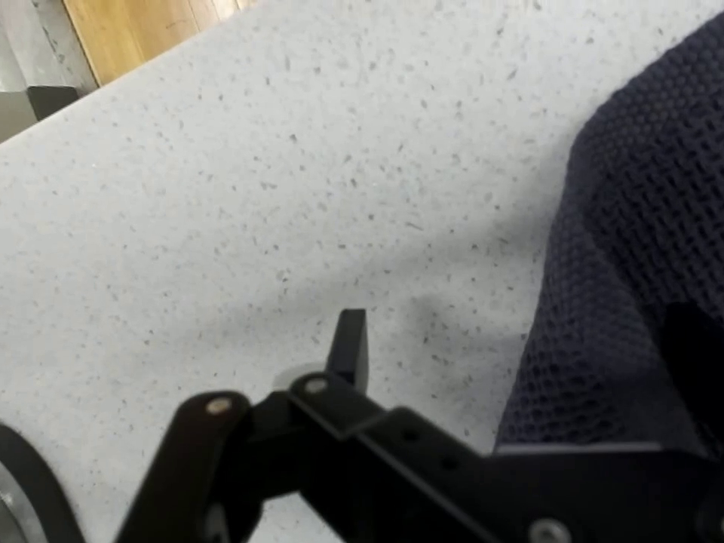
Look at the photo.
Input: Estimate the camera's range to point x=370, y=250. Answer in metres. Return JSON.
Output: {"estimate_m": 0.202}
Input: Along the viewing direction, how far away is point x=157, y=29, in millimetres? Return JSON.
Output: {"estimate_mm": 1313}
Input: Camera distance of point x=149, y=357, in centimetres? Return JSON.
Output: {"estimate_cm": 27.6}
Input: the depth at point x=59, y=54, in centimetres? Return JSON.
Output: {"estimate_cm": 147.1}
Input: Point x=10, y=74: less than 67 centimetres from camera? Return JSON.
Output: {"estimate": false}
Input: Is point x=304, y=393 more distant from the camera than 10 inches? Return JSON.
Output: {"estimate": false}
